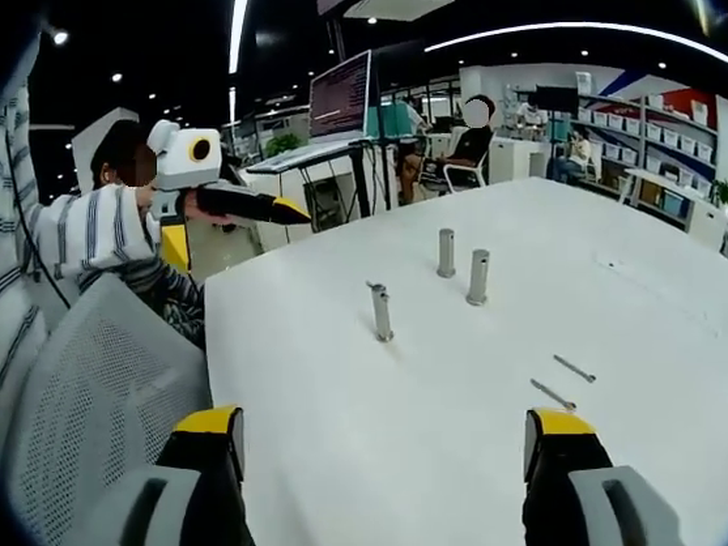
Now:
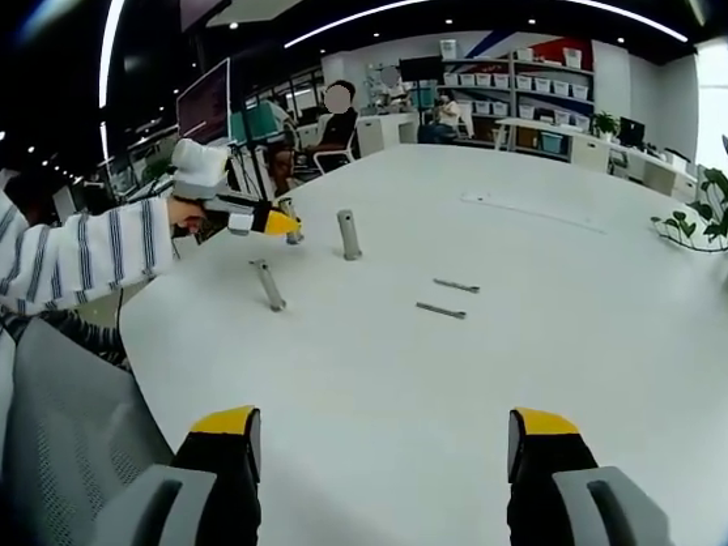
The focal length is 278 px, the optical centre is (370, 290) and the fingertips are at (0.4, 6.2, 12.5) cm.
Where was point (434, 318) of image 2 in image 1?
[544, 401]
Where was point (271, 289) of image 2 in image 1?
[382, 317]
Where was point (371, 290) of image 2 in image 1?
[489, 349]
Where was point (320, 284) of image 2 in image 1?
[437, 323]
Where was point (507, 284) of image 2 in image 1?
[623, 379]
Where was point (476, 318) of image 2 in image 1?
[584, 412]
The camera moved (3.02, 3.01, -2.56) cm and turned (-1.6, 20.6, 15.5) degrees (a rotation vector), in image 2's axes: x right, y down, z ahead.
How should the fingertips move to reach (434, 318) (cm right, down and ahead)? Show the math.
In image 1: (544, 401)
Lens distortion: too large to triangulate
Depth ≈ 26.2 cm
Right of the camera = (x - centre x) × depth / focal length = (434 - 370) × 26.2 / 278 = 6.0 cm
Down from the camera = (y - centre y) × depth / focal length = (318 - 290) × 26.2 / 278 = 2.6 cm
Offset = (right, down, depth) - fingertips = (6.0, 2.6, 26.2) - (0.4, 6.2, 12.5) = (5.6, -3.6, 13.7) cm
Would the fingertips close on that exact spot? no
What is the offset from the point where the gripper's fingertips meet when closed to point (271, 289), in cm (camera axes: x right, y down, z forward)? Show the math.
In image 1: (382, 317)
Lens distortion: small
Without the rotation = (382, 317) rotated by (1.6, -20.6, -15.5) degrees = (287, 320)
Disparity in y = 320 - 289 = 31 px
Pixels from centre = 320 - 290 = 30 px
Depth = (focal length × move down - pixels from centre × move ahead) / disparity = (278 × 3.01 - 30 × (-2.56)) / 31 = (836.78 - (-76.8)) / 31 = 913.58 / 31 = 29.5 cm
Right of the camera ≈ -11.0 cm
Down from the camera ≈ -0.1 cm
Offset = (right, down, depth) - fingertips = (-11.0, -0.1, 29.5) - (0.4, 6.2, 12.5) = (-11.4, -6.3, 17.0) cm
Would the fingertips close on that exact spot? no
